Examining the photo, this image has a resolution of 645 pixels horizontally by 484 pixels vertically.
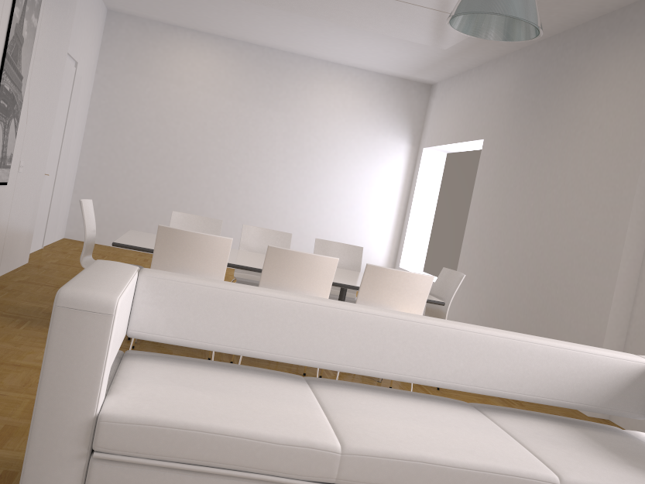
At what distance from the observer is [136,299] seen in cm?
263

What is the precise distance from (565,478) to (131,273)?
167 centimetres

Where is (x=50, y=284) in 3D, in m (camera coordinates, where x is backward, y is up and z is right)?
(-6.47, -0.41, -2.59)

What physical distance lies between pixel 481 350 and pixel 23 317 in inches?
140

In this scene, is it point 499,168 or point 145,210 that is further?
point 145,210

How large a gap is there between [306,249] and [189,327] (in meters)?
8.31

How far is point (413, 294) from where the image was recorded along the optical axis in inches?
182

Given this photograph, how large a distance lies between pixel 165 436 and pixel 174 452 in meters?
0.06

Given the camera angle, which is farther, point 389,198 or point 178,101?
point 389,198

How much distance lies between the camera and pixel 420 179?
11.0 metres

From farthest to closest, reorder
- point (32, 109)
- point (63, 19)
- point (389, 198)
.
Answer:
point (389, 198) → point (63, 19) → point (32, 109)

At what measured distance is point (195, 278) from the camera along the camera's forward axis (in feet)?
8.98

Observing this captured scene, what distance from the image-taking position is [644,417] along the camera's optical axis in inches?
120

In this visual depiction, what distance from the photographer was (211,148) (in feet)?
34.6

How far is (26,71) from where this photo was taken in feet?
19.0

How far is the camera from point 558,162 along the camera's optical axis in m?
6.77

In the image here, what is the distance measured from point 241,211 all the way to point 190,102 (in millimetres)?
1859

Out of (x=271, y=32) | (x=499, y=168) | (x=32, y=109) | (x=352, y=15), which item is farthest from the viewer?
(x=271, y=32)

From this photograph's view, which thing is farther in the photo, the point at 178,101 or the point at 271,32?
the point at 178,101

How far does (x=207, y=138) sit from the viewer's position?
10.5 m

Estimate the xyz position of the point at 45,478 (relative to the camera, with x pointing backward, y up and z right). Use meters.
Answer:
(-2.01, -0.69, -0.82)

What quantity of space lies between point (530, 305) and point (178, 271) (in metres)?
3.88

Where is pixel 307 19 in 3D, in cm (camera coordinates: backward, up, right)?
(-855, 280, -19)
